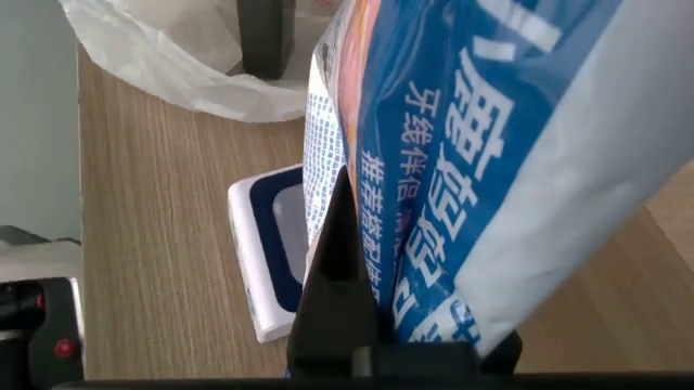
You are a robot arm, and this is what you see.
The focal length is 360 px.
**Question:** Give the 3D distance separating the scanner at 272,255 and pixel 257,142. (Unit: cm)
**Answer:** 13.0 centimeters

**Question:** closer to camera: pixel 287,171 or the packet at 477,164?
**Answer:** The packet at 477,164

**Question:** I need the depth offset of pixel 290,46 relative to pixel 388,205, please. (Unit: cm)
**Answer:** 26.4 centimeters

